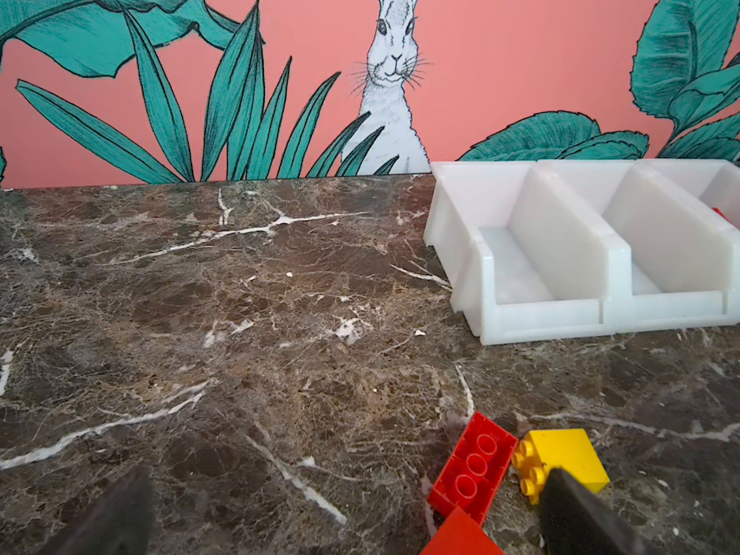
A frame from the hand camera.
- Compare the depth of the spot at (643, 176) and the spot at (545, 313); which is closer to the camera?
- the spot at (545, 313)
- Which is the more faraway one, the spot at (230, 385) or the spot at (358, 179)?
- the spot at (358, 179)
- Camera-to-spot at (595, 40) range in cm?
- 53.5 cm
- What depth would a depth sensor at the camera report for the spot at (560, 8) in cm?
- 49.9 cm
